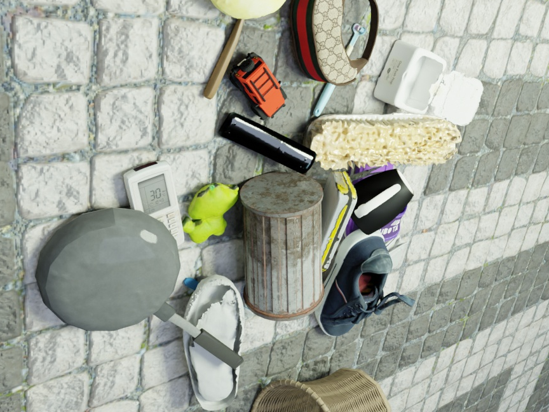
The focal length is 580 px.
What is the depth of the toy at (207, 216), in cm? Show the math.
Edges: (221, 183), (196, 243)
True span across the line of sight ≈ 9.3 cm
Span in pixels = sqrt((221 - 196)^2 + (243 - 183)^2) = 65 px
Depth = focal length * true span / span in pixels = 580 * 9.3 / 65 = 83.0 cm
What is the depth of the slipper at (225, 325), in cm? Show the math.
Edges: (214, 274), (212, 410)
True span across the line of sight ≈ 21.7 cm
Span in pixels = sqrt((214 - 212)^2 + (410 - 274)^2) = 136 px
Depth = focal length * true span / span in pixels = 580 * 21.7 / 136 = 92.5 cm
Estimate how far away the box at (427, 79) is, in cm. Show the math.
Edges: (383, 66), (477, 108)
True span across the line of sight ≈ 17.8 cm
Span in pixels = sqrt((477 - 383)^2 + (108 - 66)^2) = 103 px
Depth = focal length * true span / span in pixels = 580 * 17.8 / 103 = 100.2 cm
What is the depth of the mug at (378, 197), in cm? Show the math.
Edges: (351, 217), (406, 182)
True span across the line of sight ≈ 10.7 cm
Span in pixels = sqrt((406 - 351)^2 + (217 - 182)^2) = 65 px
Depth = focal length * true span / span in pixels = 580 * 10.7 / 65 = 95.5 cm
